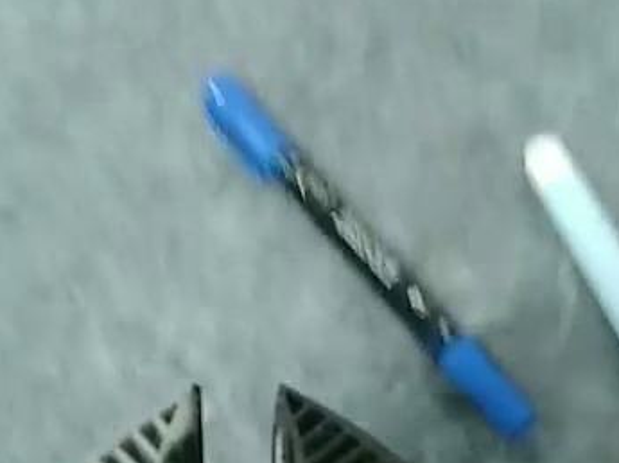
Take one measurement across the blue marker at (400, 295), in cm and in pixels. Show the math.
True size ~ 13.0 cm
Edges: (206, 81), (526, 435)
Size in pixels = sqrt((526 - 206)**2 + (435 - 81)**2) = 477 px
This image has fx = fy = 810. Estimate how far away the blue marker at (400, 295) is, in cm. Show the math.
Depth = focal length * true size / size in pixels = 810 * 13.0 / 477 = 22.1 cm
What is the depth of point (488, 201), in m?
0.22
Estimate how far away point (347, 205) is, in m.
0.22
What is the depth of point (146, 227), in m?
0.23
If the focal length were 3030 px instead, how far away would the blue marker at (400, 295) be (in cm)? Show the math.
Depth = focal length * true size / size in pixels = 3030 * 13.0 / 477 = 82.6 cm
